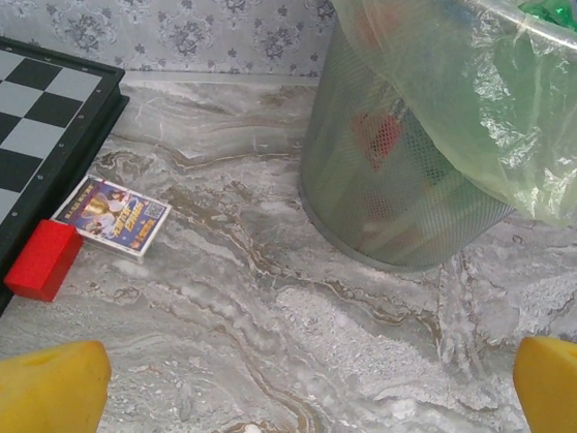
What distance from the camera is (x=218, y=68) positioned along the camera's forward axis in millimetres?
557

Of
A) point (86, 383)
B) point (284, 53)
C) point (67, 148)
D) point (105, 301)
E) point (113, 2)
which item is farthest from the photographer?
point (284, 53)

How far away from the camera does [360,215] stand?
363 mm

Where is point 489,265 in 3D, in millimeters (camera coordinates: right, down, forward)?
(229, 55, 453)

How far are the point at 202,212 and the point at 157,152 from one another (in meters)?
0.091

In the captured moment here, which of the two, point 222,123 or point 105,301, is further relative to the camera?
point 222,123

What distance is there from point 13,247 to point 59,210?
54 millimetres

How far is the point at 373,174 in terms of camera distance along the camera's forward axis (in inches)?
12.50

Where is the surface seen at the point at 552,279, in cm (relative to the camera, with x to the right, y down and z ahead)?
(30.8, 7.4, 45.9)

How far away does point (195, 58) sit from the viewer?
53.9cm

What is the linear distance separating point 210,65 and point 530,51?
17.74 inches

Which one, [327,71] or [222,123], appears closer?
[327,71]

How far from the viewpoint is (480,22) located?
18.2 cm

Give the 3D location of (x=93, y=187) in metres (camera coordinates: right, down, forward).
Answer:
(-0.185, -0.028, 0.390)

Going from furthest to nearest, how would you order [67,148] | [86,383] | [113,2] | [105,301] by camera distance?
[113,2]
[67,148]
[105,301]
[86,383]

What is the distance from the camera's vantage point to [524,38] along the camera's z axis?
17.7 cm

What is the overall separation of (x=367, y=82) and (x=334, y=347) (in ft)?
0.765

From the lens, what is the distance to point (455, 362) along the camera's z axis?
384mm

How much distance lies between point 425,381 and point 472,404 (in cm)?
4.7

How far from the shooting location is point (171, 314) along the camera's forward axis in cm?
36.0

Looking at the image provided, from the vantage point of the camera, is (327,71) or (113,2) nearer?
(327,71)

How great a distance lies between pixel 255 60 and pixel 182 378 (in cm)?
41.6

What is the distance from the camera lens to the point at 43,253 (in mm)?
337
